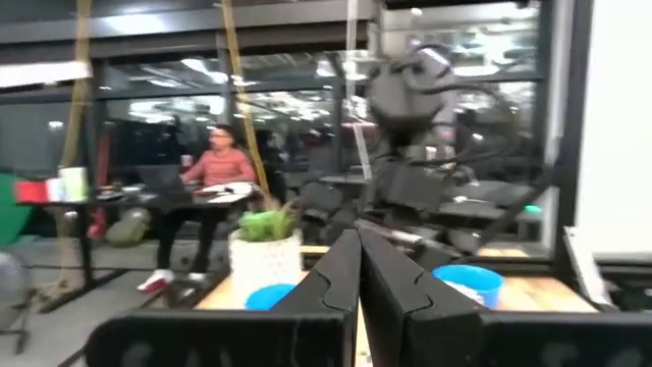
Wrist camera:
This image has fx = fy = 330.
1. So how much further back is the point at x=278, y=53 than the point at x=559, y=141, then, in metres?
About 2.32 m.
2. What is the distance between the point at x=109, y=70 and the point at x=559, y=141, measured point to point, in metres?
About 3.74 m.
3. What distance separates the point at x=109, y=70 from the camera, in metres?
About 3.16 m.
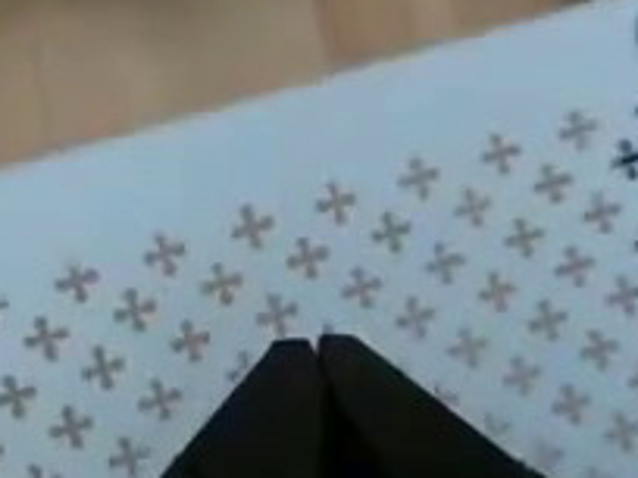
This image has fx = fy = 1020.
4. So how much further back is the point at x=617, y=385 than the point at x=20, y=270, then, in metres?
About 0.03 m.
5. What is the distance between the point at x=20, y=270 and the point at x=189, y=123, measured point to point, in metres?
About 0.04 m.
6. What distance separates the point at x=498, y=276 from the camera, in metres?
About 0.20 m.
